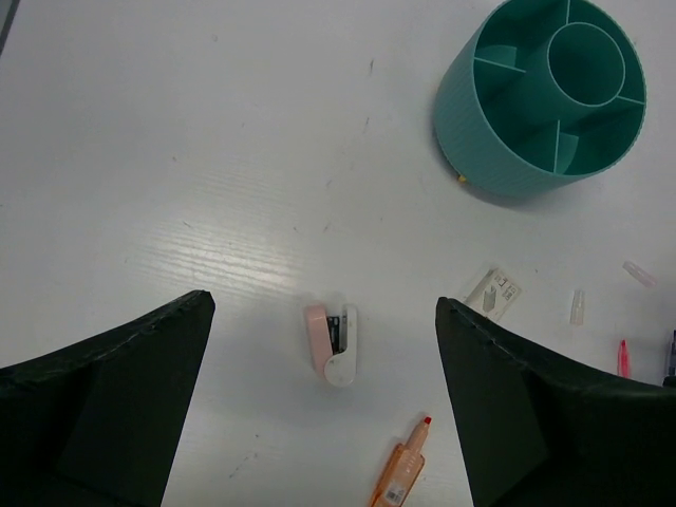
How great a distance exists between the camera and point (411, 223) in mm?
378

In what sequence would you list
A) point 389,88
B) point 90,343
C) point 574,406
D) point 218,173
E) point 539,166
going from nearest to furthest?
point 574,406 → point 90,343 → point 539,166 → point 218,173 → point 389,88

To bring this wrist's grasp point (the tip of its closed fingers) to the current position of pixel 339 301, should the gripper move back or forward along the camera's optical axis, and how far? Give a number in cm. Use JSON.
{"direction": "forward", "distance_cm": 21.1}

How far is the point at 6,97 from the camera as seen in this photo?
1.082ft

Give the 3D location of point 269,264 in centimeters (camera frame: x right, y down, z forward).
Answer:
(-5.8, 0.6, 35.3)

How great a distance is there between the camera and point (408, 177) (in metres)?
0.38

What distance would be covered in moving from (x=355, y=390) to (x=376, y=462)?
0.06 meters

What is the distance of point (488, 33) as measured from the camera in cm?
34.1

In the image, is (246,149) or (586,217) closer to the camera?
(246,149)

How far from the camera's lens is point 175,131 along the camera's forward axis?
350mm

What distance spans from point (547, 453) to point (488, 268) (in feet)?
1.10

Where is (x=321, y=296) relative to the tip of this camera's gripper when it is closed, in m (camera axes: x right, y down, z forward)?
(-0.008, 0.017, 0.209)

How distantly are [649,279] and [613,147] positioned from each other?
16.9 centimetres

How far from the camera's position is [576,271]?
1.320 feet

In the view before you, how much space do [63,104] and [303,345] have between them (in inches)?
11.06

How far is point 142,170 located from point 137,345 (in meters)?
0.29

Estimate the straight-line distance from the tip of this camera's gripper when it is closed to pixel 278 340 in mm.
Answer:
210

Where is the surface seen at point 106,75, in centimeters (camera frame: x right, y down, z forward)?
(-19.5, -15.3, 34.5)

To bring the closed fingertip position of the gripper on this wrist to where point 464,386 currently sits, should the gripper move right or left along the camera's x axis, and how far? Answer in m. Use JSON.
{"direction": "right", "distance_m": 0.041}

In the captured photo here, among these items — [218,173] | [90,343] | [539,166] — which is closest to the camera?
[90,343]

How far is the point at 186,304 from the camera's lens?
12.8cm

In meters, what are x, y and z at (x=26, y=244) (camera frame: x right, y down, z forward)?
(-0.244, -0.010, 0.322)

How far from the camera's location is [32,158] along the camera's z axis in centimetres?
32.9

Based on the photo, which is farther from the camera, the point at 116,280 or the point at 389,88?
the point at 389,88

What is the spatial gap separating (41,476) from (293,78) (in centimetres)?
36.2

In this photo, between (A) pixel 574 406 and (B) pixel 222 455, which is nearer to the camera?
(A) pixel 574 406

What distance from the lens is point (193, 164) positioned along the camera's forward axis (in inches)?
13.78
